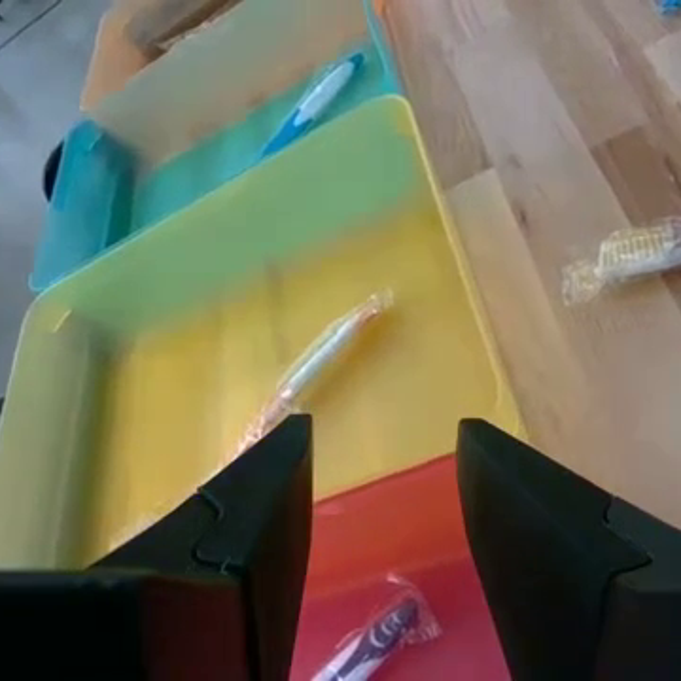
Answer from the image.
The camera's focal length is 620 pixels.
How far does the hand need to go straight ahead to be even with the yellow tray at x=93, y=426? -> 23.7 centimetres
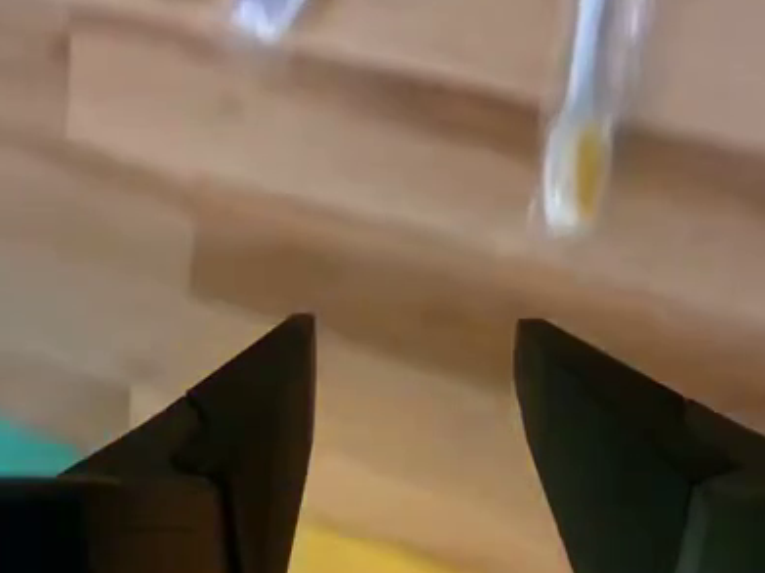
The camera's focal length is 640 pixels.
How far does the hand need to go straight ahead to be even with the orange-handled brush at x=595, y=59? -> 6.9 centimetres
